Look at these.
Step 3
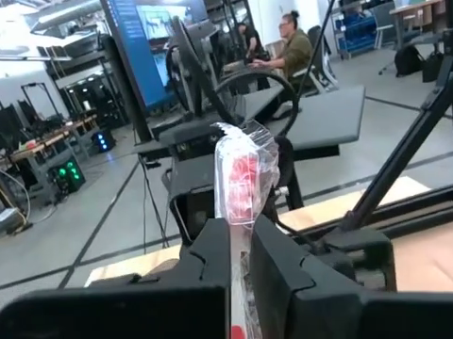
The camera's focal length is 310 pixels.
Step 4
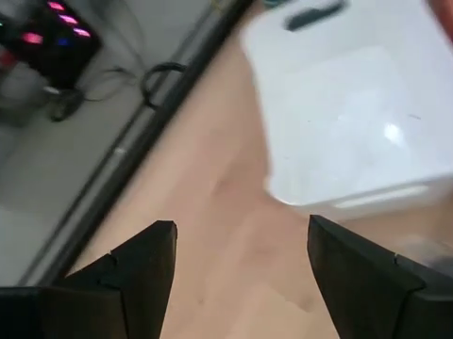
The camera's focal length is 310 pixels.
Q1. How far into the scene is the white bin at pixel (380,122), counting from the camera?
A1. 0.28 m

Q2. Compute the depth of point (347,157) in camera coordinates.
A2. 0.28 m

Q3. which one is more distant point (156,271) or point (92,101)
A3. point (92,101)

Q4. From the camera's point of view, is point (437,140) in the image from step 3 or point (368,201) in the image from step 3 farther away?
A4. point (437,140) in the image from step 3

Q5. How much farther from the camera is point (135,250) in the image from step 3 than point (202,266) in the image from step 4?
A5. 2.09 m

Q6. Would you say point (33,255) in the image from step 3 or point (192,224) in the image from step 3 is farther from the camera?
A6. point (33,255) in the image from step 3

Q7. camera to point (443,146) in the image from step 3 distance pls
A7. 2.50 m

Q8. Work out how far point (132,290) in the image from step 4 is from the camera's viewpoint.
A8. 0.06 m

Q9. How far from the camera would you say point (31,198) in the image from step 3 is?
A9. 4.07 m

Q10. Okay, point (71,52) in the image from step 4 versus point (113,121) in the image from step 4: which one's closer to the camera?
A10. point (113,121) in the image from step 4

